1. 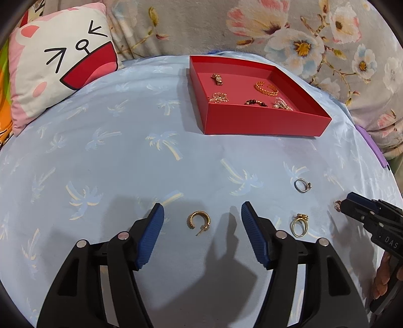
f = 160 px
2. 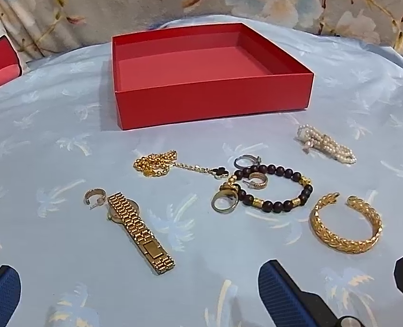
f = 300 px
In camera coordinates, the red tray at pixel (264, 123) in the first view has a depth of 200 millimeters.
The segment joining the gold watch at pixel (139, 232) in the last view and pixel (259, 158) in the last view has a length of 128 millimeters.
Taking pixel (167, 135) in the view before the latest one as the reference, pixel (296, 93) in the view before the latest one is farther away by 95 millimeters.
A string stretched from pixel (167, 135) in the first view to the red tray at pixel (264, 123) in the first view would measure 134 millimeters.
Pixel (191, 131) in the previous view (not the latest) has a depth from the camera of 202 millimeters.
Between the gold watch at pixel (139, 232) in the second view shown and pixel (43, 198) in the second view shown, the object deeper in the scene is pixel (43, 198) in the second view shown.
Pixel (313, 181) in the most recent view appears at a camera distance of 249 millimeters.
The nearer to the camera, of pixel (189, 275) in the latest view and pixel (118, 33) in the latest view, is pixel (189, 275) in the latest view.
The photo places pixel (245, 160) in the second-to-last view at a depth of 180 millimeters.
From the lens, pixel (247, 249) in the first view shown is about 112 millimeters away.
